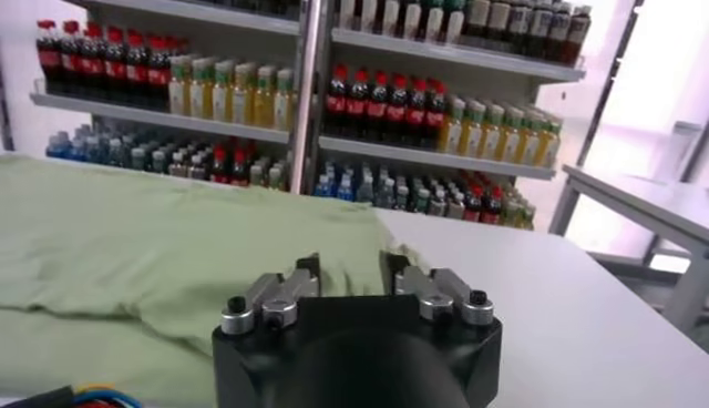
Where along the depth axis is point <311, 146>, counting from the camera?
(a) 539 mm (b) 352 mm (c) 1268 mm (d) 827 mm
c
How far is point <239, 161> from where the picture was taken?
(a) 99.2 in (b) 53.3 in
b
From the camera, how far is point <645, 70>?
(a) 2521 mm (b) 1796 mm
b
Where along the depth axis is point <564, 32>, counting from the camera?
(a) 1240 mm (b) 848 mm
a
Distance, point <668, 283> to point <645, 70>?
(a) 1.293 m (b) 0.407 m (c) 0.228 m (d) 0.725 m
a
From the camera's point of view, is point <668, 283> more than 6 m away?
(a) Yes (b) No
b
